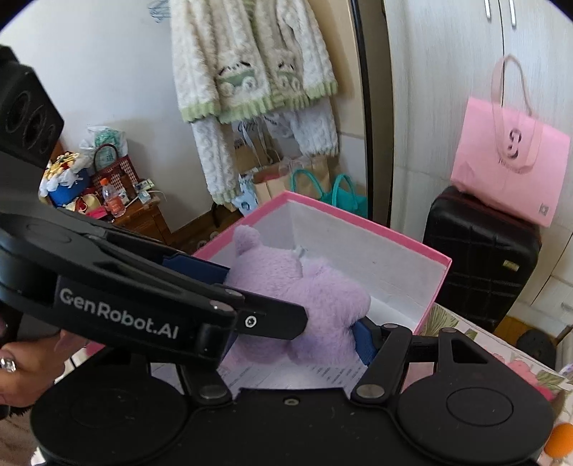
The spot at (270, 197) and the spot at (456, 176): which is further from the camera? the spot at (270, 197)
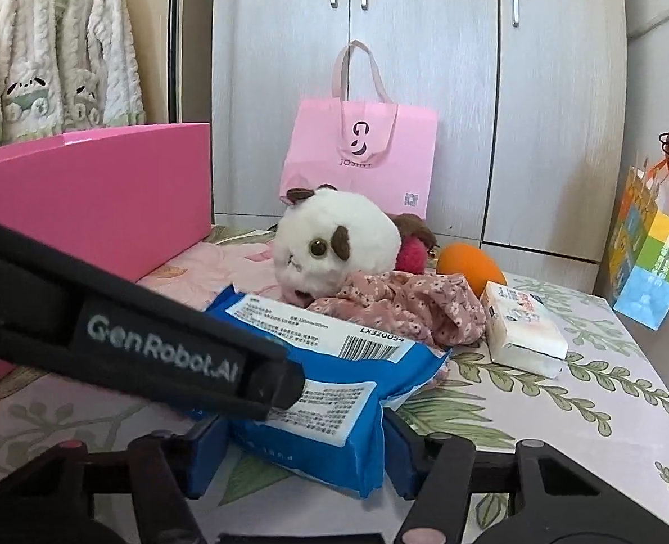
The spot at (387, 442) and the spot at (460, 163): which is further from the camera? the spot at (460, 163)
